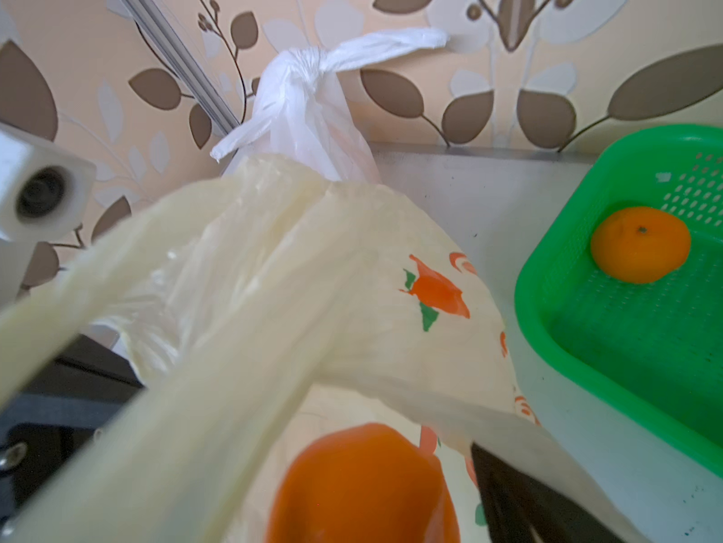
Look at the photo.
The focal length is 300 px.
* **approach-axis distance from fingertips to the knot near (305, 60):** 13.7 in.
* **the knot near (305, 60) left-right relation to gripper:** Left.
